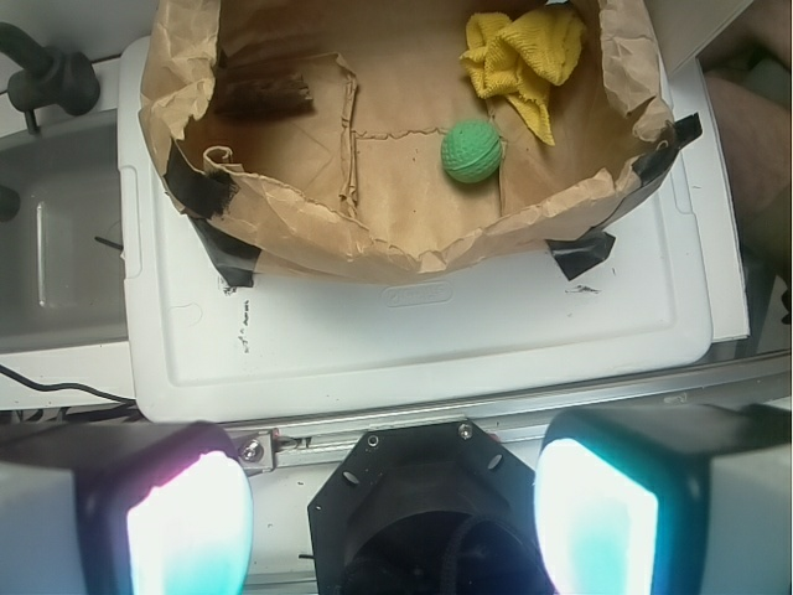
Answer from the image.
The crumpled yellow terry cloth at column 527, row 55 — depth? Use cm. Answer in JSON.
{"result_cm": 25}
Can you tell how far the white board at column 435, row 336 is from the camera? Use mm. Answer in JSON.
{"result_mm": 284}
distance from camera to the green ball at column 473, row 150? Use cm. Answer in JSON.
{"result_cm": 25}
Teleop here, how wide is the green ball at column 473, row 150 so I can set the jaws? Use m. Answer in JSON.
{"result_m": 0.04}
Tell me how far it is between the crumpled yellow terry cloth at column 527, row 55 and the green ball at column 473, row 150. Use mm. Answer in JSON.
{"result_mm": 72}
